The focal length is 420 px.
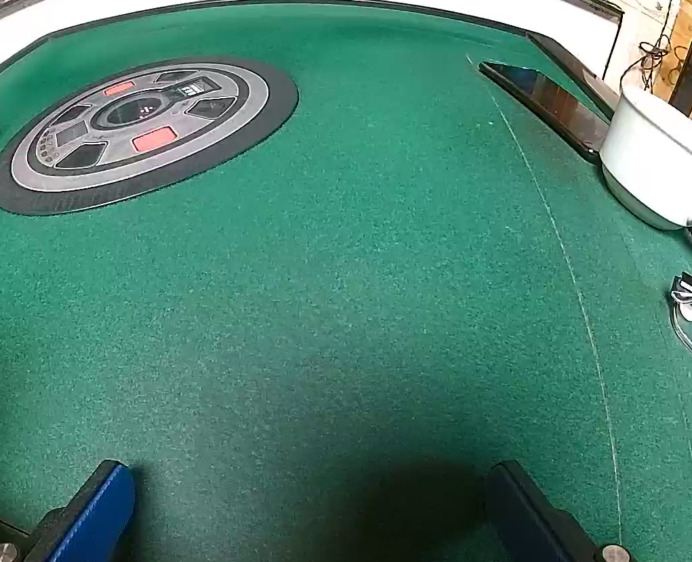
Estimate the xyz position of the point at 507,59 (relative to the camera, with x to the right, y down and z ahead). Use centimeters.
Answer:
(18.6, -25.8, 40.3)

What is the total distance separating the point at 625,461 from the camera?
115mm

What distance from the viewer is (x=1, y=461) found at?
9.4cm

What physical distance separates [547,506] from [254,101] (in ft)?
0.882

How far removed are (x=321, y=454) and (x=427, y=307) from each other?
67 millimetres

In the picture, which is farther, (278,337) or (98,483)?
(278,337)

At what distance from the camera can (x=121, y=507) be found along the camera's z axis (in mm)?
85

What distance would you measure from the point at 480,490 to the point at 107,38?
0.626 metres

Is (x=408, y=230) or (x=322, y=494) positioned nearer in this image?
(x=322, y=494)

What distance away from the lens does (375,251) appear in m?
0.168

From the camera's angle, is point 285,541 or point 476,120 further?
point 476,120

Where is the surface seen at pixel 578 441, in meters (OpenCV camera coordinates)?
(0.081, 0.051, 0.119)

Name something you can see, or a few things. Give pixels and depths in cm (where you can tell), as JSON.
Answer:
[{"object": "dark phone", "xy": [547, 94], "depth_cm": 31.2}, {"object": "white mug", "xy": [662, 162]}]

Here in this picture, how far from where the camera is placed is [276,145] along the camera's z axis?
0.716 feet

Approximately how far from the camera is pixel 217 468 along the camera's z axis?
0.106 meters

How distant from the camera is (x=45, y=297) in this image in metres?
0.141

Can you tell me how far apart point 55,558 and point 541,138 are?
12.94 inches

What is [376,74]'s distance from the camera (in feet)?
1.001
